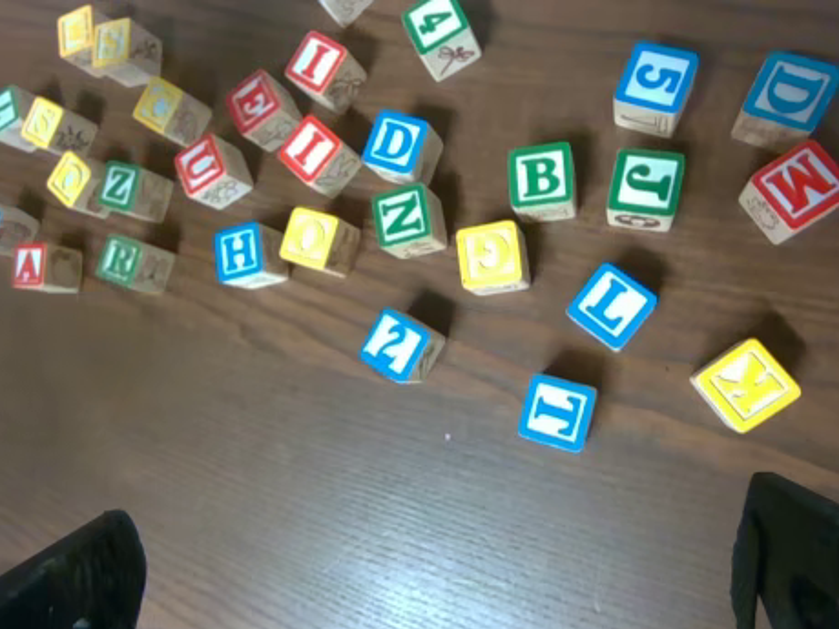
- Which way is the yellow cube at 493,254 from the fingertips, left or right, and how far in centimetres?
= right 3.4
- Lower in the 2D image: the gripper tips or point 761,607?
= point 761,607
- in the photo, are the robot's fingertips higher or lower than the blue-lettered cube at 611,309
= lower
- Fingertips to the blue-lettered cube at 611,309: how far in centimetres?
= 20.1
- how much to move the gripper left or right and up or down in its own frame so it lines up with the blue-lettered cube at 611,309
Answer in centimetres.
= right 8.6, then down 3.4
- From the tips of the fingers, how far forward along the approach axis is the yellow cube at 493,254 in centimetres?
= 20.7
